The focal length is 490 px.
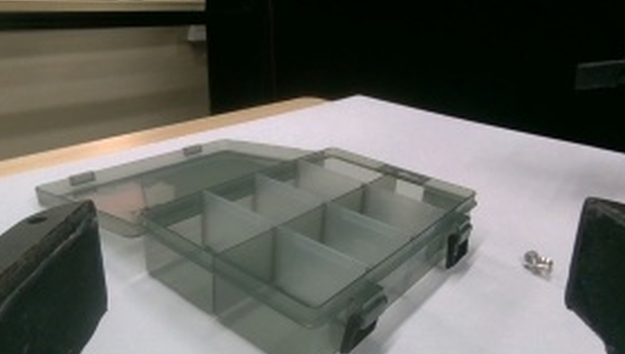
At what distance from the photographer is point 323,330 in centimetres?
22.1

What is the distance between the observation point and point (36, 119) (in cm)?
135.9

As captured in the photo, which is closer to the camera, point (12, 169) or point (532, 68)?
point (12, 169)

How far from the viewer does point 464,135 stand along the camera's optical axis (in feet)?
2.054

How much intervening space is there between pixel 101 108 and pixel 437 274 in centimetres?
144.2

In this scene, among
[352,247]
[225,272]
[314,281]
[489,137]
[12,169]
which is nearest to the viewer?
[225,272]

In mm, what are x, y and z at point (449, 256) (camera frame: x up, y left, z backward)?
(-52, -89, -322)

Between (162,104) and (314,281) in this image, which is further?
(162,104)

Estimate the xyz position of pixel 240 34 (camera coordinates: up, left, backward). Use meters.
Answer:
(0.423, 0.215, -1.446)

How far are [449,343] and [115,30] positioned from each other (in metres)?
1.498

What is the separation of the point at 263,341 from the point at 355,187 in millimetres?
147

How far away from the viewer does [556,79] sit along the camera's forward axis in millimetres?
890

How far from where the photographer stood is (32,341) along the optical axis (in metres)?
0.065

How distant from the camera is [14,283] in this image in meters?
0.062

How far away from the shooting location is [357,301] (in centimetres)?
23.1

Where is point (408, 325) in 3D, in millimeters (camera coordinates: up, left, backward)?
(-83, -53, -271)

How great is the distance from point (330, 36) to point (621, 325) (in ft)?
4.060

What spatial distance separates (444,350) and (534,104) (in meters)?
0.781

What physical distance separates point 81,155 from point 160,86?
123.4cm

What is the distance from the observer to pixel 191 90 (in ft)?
5.895

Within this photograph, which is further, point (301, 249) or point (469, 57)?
point (469, 57)

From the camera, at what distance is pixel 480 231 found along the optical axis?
389mm

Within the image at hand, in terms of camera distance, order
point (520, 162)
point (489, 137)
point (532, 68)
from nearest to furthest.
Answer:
point (520, 162) → point (489, 137) → point (532, 68)
